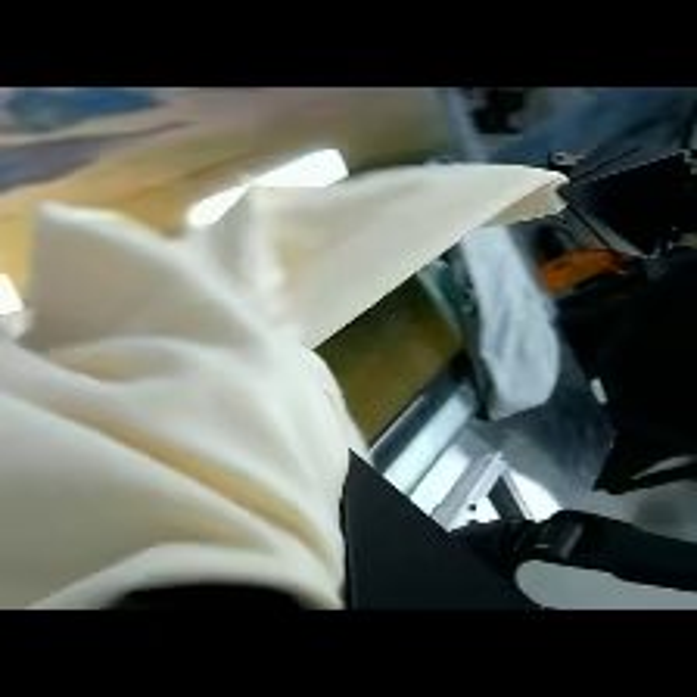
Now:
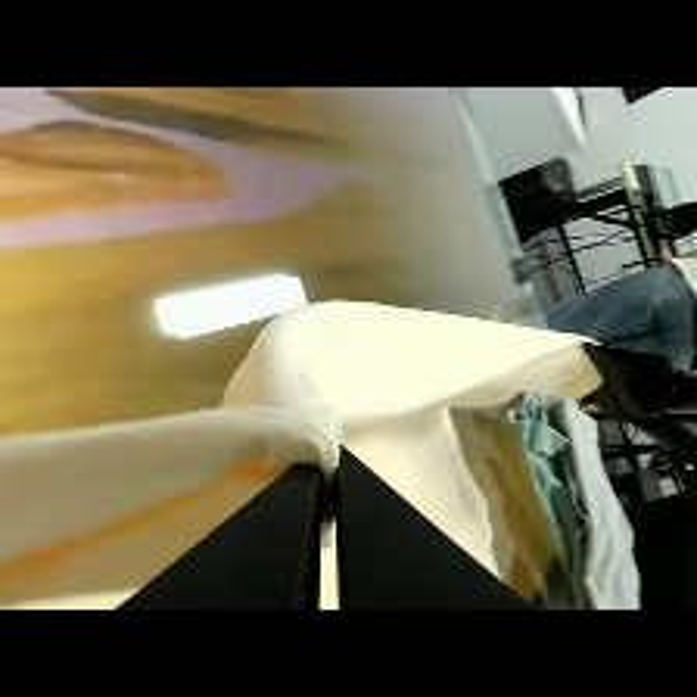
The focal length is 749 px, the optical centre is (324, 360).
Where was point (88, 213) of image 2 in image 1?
out of view
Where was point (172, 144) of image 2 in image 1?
out of view
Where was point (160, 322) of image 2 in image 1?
out of view
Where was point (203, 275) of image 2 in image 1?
out of view
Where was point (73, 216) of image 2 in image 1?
out of view
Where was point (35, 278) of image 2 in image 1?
out of view
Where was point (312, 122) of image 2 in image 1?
out of view
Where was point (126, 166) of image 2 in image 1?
out of view
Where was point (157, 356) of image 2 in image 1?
out of view
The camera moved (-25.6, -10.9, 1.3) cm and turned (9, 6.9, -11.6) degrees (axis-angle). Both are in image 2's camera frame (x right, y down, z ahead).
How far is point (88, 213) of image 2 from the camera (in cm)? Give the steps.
In image 1: out of view, so can't triangulate
Depth ≈ 44.1 cm
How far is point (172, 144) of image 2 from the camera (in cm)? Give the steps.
In image 1: out of view, so can't triangulate
Depth ≈ 52.2 cm
